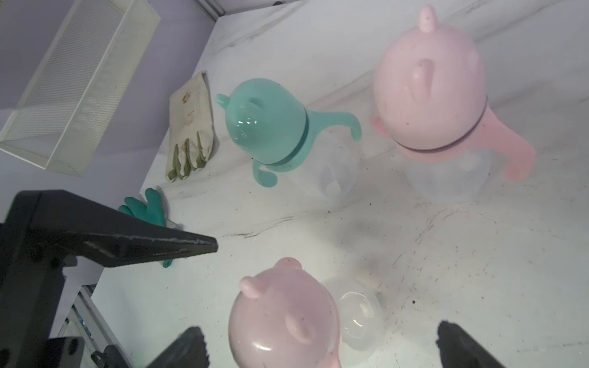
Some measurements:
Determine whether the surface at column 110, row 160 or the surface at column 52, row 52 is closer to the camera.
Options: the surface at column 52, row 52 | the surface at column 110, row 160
the surface at column 52, row 52
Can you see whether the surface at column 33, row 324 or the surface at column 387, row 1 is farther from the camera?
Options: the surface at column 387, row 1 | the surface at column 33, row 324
the surface at column 387, row 1
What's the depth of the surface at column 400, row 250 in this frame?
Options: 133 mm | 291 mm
291 mm
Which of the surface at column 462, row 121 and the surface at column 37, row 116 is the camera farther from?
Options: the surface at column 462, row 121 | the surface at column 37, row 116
the surface at column 37, row 116
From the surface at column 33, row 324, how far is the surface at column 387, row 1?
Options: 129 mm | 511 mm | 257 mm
511 mm
